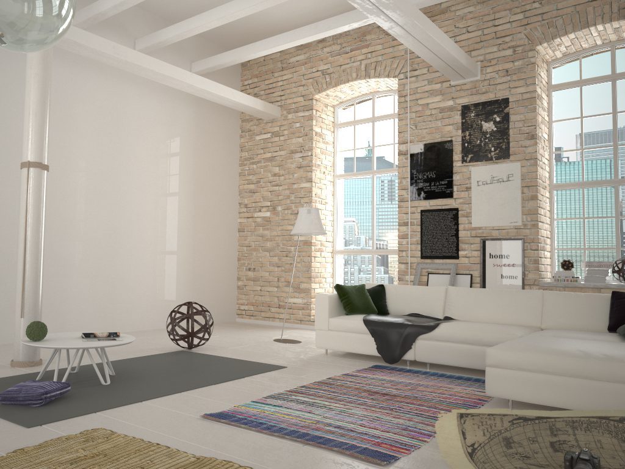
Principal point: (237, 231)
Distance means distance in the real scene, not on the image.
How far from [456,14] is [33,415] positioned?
7088 millimetres

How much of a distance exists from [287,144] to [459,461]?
270 inches

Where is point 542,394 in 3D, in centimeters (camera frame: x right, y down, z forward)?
(204, 109, 363)

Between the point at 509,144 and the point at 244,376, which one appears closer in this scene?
the point at 244,376

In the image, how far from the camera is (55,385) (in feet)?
12.3

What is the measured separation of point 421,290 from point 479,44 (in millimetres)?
3463

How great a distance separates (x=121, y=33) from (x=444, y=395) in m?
6.40

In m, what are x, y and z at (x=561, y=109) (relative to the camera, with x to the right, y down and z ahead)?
(4.22, -1.60, 7.09)

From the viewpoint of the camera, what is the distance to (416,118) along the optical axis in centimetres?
764

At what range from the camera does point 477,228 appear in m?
7.02

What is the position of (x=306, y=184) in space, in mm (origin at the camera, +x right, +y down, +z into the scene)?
(1115, -767, 8771)

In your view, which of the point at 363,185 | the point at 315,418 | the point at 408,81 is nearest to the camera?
the point at 315,418

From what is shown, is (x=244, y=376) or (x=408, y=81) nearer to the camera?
(x=244, y=376)

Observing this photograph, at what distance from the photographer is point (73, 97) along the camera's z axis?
23.6 ft

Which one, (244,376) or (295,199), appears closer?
(244,376)

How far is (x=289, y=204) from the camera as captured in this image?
8.98m

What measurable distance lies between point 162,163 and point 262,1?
2.93 m

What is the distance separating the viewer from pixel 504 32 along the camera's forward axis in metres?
6.95

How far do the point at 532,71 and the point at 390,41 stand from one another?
2.04m

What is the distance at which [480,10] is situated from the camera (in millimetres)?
7170

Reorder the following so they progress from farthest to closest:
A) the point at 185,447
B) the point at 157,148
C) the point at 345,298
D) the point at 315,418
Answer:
the point at 157,148, the point at 345,298, the point at 315,418, the point at 185,447

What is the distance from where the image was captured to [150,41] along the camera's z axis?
778 cm

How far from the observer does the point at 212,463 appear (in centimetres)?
264
